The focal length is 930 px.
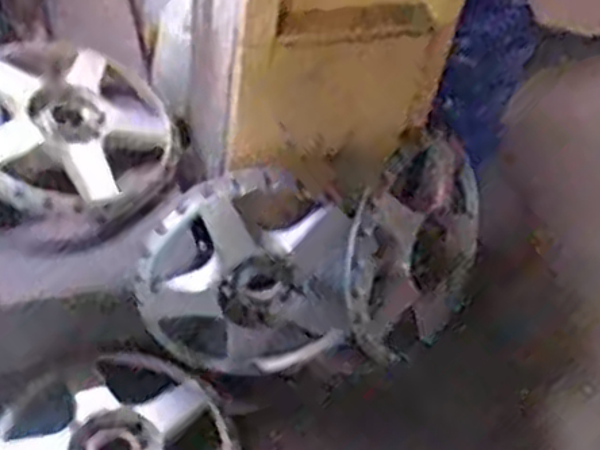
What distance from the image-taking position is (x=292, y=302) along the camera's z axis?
1400 mm

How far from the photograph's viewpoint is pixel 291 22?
1212mm

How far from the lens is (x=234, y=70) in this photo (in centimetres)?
126.9

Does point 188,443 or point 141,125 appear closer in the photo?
point 188,443

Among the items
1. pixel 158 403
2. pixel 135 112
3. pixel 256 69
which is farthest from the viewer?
pixel 135 112

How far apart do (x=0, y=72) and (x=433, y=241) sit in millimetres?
745

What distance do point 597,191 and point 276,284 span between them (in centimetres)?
72.3

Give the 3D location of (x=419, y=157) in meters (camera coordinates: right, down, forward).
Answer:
(0.178, -0.100, 1.411)

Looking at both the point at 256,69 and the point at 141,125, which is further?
the point at 141,125

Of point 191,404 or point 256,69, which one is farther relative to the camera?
point 191,404

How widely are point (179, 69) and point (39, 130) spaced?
0.881ft

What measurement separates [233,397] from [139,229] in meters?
0.318

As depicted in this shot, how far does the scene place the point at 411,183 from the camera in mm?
1421

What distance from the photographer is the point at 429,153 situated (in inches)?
56.07

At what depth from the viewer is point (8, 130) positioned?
4.572 feet

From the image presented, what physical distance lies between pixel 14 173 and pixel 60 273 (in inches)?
6.50

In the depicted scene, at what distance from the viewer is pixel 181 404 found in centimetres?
140.8

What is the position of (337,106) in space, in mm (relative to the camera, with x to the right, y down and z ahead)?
(51, -166, 1320)

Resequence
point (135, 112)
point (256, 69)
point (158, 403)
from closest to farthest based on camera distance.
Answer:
1. point (256, 69)
2. point (158, 403)
3. point (135, 112)

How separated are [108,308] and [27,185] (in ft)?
0.727

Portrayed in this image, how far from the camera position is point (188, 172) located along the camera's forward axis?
60.41 inches

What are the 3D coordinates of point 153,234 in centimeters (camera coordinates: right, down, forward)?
(-21.2, 1.4, 133.7)

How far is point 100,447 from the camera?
4.381 feet
